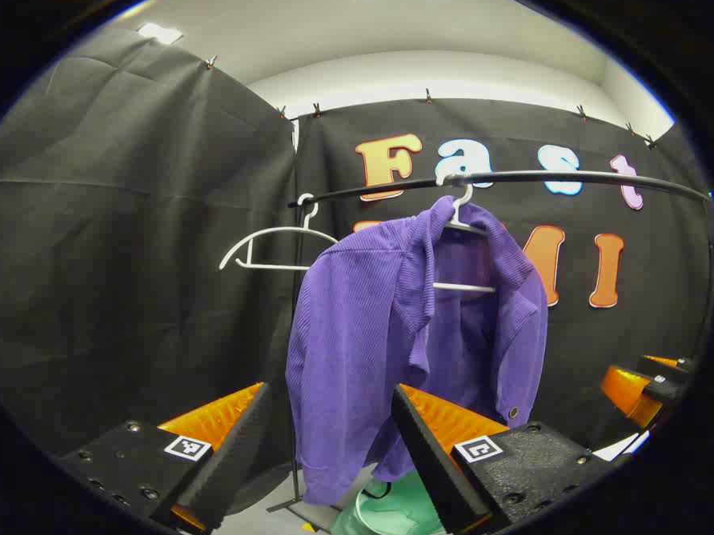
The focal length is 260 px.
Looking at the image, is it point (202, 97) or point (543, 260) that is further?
point (543, 260)

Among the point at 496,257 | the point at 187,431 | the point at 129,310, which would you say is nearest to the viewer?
the point at 187,431

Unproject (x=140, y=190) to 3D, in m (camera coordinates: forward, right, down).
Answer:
(0.406, -0.493, -0.207)

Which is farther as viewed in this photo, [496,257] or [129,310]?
[129,310]

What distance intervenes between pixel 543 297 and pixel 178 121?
0.967m

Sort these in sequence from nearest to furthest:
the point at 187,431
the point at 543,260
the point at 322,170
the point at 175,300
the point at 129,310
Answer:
the point at 187,431, the point at 129,310, the point at 175,300, the point at 543,260, the point at 322,170

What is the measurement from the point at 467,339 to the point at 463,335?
1.0 centimetres

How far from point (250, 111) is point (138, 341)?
995 mm

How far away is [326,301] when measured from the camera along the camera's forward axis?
31.0cm

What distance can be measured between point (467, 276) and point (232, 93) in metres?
1.023

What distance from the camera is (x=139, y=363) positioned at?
391 mm

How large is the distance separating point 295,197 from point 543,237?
3.423 ft

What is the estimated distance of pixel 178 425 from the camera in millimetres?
66

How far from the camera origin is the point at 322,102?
1084mm

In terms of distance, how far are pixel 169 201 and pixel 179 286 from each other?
250 millimetres

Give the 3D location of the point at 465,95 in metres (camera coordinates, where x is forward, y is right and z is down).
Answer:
(0.821, 0.513, -0.871)

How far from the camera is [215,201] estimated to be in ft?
2.158

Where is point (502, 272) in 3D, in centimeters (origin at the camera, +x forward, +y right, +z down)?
(30.6, 19.7, 0.7)

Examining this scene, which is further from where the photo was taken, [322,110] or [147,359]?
[322,110]

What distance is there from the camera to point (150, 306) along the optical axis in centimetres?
44.5

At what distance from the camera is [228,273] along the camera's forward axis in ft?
2.342

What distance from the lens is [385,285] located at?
12.72 inches

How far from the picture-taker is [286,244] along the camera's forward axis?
41.03 inches
